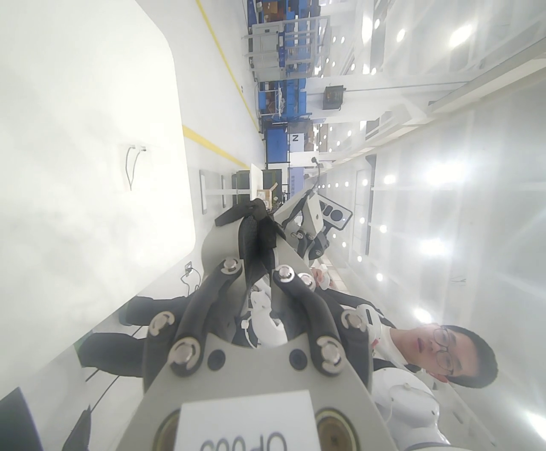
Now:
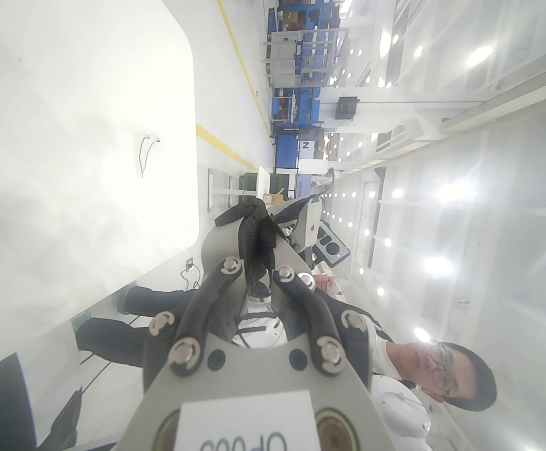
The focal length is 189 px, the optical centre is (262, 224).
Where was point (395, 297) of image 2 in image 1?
[393, 281]
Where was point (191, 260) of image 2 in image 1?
[190, 264]
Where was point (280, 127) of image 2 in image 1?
[268, 122]
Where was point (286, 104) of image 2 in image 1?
[273, 98]
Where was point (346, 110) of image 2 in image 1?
[333, 100]
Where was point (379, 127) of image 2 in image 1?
[367, 114]
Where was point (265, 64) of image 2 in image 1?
[248, 58]
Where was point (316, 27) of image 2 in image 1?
[297, 16]
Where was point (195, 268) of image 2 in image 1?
[194, 272]
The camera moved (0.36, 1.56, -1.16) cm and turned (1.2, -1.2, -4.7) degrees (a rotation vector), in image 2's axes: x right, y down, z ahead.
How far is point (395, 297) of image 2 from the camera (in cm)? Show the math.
Same point in image 1: (393, 281)
Lens distortion: small
Corrected for the turn = (393, 281) rotated by (-1.2, 1.2, 4.7) degrees = (394, 297)
Shift in x = 394 - 395 = -1 px, too small to triangulate
Estimated depth ≈ 488.3 cm
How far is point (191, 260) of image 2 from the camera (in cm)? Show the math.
Same point in image 1: (190, 264)
Lens distortion: small
Corrected for the turn = (190, 264) rotated by (-1.2, 1.2, 4.7) degrees = (191, 262)
Shift in y = 262 - 260 = 2 px, too small to triangulate
Estimated depth ≈ 178.7 cm
